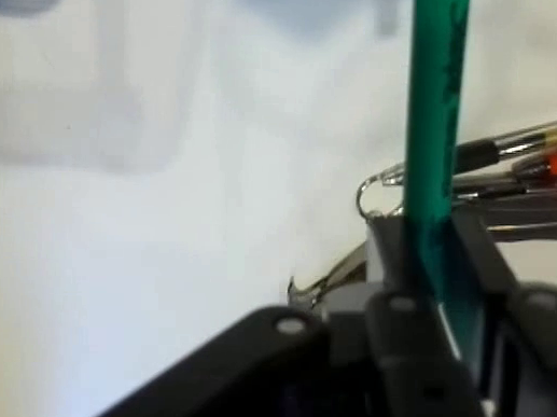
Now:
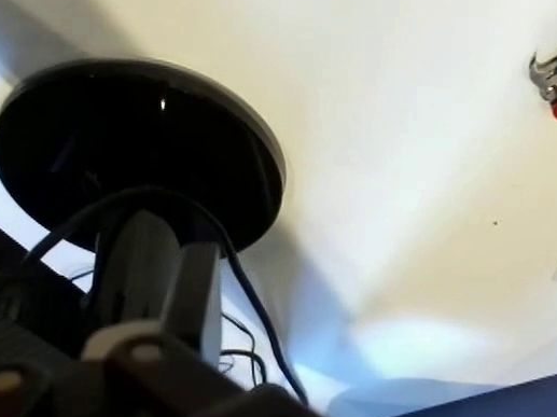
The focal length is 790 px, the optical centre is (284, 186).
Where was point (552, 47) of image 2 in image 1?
[312, 270]
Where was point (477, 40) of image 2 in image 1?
[217, 264]
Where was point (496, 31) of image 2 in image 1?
[239, 253]
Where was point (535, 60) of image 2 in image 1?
[294, 286]
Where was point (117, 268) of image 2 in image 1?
out of view
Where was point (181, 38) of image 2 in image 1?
out of view
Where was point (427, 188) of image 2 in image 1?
out of view
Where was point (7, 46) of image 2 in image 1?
out of view
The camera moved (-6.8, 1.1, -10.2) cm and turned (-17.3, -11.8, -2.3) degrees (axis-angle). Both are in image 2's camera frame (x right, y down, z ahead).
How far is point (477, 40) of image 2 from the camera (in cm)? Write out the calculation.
Same point in image 1: (217, 264)
Lens distortion: small
With the camera's turn undone = (217, 264) rotated by (17.3, 11.8, 2.3) degrees = (384, 23)
Disparity in x = 384 − 477 = -93 px
Pixels from centre = 384 − 284 = 100 px
Depth = (focal length × move right − pixels from centre × move ahead) ÷ disparity = (790 × (-6.8) − 100 × (-10.2)) ÷ (-93) = (-5372 − (-1020)) ÷ (-93) = -4352 ÷ (-93) = 46.8 cm
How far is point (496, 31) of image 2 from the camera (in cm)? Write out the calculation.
Same point in image 1: (239, 253)
Lens distortion: small
With the camera's turn undone = (239, 253) rotated by (17.3, 11.8, 2.3) degrees = (407, 12)
Disparity in x = 407 − 496 = -89 px
Pixels from centre = 407 − 284 = 123 px
Depth = (focal length × move right − pixels from centre × move ahead) ÷ disparity = (790 × (-6.8) − 123 × (-10.2)) ÷ (-89) = (-5372 − (-1254.6)) ÷ (-89) = -4117.4 ÷ (-89) = 46.3 cm
